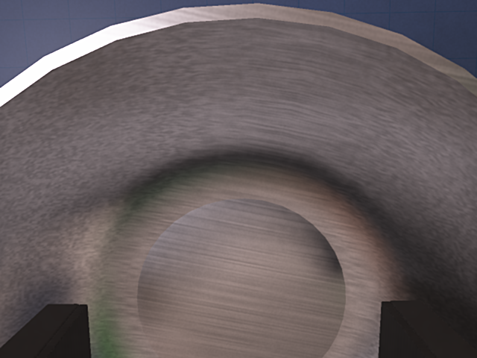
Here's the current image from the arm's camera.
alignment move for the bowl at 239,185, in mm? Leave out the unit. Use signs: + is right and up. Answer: [2, 39]
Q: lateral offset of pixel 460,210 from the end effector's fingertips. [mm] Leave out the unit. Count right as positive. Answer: 68
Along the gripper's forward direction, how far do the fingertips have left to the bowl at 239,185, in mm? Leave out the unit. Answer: 32
